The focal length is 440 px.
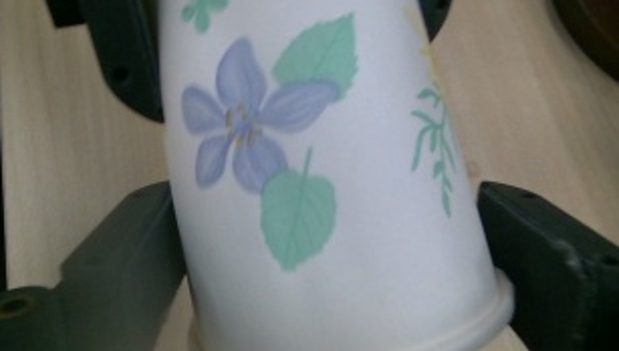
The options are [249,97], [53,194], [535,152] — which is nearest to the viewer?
[249,97]

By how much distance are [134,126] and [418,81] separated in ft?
0.349

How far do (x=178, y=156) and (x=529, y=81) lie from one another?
0.480 ft

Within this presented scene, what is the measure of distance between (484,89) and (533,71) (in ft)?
0.072

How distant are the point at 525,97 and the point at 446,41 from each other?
0.035 m

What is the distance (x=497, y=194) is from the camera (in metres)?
0.083

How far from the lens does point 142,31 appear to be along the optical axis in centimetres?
6.6

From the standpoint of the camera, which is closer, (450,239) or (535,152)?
(450,239)

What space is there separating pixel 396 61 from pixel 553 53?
0.461ft

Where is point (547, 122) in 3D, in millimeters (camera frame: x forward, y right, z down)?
(162, 85, -19)

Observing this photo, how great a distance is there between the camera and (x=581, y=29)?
0.559ft

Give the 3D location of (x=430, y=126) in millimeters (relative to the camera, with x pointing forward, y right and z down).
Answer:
(63, 17, -7)

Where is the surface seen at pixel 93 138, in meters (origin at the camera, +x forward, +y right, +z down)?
(0.138, -0.070, -0.012)

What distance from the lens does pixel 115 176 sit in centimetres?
13.5

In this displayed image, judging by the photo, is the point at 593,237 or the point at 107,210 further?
the point at 107,210

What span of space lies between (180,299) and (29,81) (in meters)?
0.089

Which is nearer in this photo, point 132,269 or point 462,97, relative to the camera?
point 132,269

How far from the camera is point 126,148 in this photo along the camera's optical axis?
13.8cm

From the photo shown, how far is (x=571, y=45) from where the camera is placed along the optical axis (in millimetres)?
174

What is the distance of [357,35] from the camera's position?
5.9 cm

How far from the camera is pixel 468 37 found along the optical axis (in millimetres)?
169

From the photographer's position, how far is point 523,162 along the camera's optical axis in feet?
0.511

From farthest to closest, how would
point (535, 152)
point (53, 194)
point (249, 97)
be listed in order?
point (535, 152), point (53, 194), point (249, 97)
